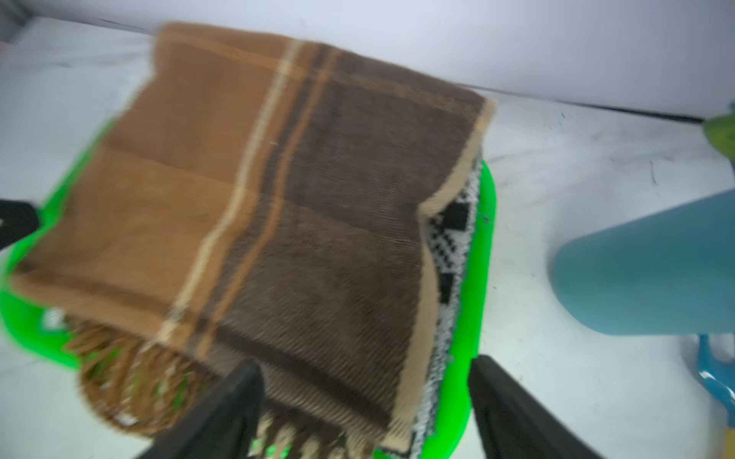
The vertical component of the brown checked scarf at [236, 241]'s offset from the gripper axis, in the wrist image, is 0.3 cm up.
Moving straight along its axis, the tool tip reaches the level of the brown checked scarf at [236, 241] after 8.6 cm.
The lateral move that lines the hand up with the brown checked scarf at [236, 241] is 8.7 cm left.
